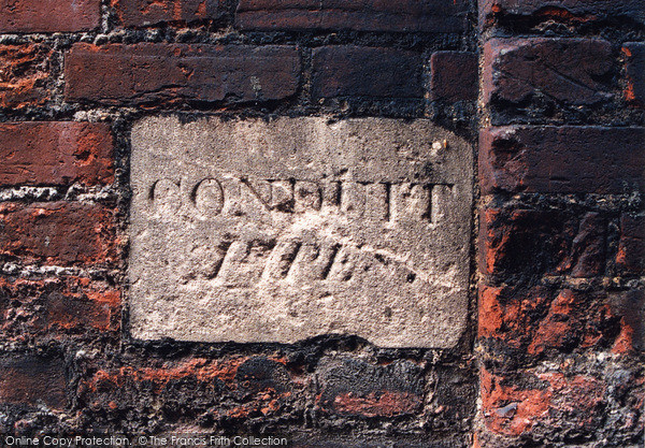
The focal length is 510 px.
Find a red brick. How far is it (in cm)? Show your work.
Position in the image: (181, 73)
Edges: (67, 73), (299, 71)
Span in the image = √((299 − 67)² + (73 − 71)²) = 232 px
True span ≈ 22.4 cm
Depth = focal length × true span ÷ span in the image = 510 × 22.4 ÷ 232 = 49.2 cm
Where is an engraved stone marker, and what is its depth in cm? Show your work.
Position in the image: (300, 230)
Edges: (132, 227), (468, 233)
Span in the image = √((468 − 132)² + (233 − 227)²) = 336 px
True span ≈ 32.3 cm
Depth = focal length × true span ÷ span in the image = 510 × 32.3 ÷ 336 = 49.0 cm
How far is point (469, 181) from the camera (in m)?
0.491
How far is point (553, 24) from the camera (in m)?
0.453
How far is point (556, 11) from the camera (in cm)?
44.9
